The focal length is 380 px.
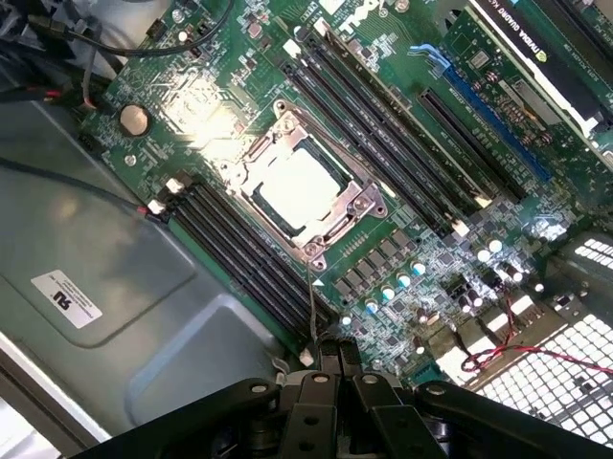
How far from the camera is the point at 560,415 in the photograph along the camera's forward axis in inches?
6.96

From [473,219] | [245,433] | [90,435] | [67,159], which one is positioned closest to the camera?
[245,433]

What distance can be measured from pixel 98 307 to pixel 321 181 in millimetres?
146

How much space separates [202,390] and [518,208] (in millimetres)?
218

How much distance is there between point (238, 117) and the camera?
25.2 cm

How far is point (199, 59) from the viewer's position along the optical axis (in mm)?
240

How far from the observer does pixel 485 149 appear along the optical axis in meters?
0.223

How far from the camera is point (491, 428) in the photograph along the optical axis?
82mm

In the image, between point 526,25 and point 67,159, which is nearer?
point 526,25

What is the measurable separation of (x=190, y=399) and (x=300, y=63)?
7.94 inches

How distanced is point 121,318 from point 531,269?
0.814ft

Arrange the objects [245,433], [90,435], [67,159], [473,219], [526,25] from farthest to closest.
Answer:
[67,159] > [473,219] > [526,25] > [90,435] > [245,433]

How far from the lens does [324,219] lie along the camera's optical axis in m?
0.250

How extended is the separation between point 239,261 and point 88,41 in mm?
164

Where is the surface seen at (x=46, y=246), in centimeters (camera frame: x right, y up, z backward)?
(-12.8, -0.6, -18.4)

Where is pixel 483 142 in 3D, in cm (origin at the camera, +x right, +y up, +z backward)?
(11.0, 5.7, -23.4)

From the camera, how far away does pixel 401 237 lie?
0.246 metres

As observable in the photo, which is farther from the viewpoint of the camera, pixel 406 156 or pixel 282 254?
pixel 282 254

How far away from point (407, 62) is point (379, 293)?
0.495 ft

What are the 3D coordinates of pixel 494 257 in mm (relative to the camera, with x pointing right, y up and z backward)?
(124, -16, -247)

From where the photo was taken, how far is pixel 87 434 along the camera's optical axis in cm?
13.1

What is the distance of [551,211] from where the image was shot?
23.6 cm

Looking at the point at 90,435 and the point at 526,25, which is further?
the point at 526,25
